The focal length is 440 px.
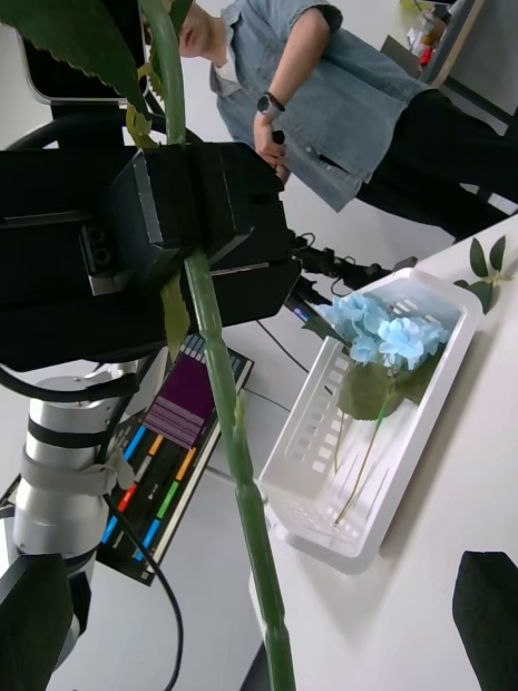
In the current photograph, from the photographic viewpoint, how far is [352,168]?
4.408 ft

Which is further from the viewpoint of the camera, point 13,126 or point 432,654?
point 13,126

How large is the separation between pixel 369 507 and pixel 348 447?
157mm

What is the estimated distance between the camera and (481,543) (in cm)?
38.8

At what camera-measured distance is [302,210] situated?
2340 mm

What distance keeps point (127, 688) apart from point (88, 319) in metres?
2.74

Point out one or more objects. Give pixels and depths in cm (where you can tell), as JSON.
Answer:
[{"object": "person", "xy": [324, 114], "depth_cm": 127.5}, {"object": "stem", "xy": [228, 438]}]

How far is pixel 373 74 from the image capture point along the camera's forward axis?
3.863 ft

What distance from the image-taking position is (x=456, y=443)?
489 mm

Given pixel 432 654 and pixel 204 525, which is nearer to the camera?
pixel 432 654

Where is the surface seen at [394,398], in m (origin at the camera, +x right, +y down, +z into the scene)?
(0.186, 0.073, 0.603)

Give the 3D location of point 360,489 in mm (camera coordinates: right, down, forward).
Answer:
(143, 203, 616)

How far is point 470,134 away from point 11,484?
87.53 inches

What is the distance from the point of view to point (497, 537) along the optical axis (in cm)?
37.5

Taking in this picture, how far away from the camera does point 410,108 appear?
1207mm

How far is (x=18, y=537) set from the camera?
13.12 inches

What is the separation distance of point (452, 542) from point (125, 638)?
2.33 meters

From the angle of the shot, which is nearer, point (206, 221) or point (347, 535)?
point (206, 221)
